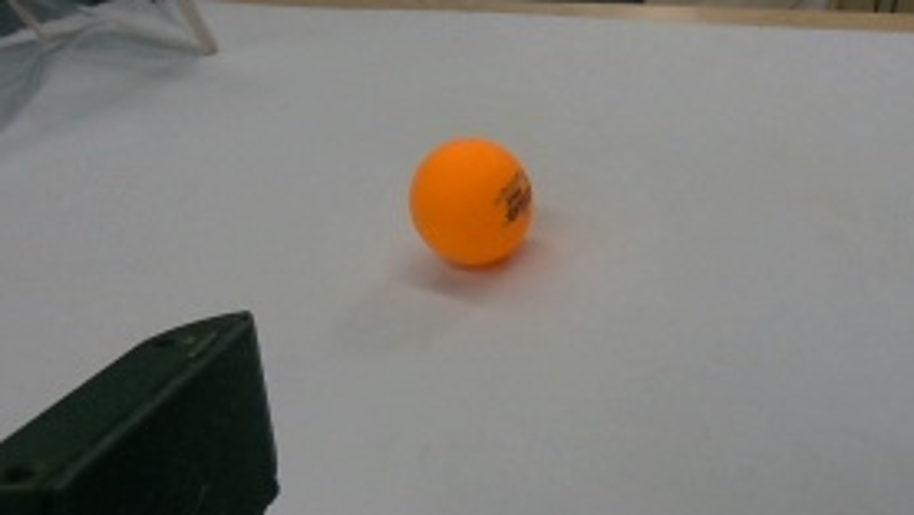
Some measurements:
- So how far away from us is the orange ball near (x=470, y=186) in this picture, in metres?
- ~0.220 metres
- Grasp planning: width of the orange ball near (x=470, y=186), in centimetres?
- ~3.7 centimetres
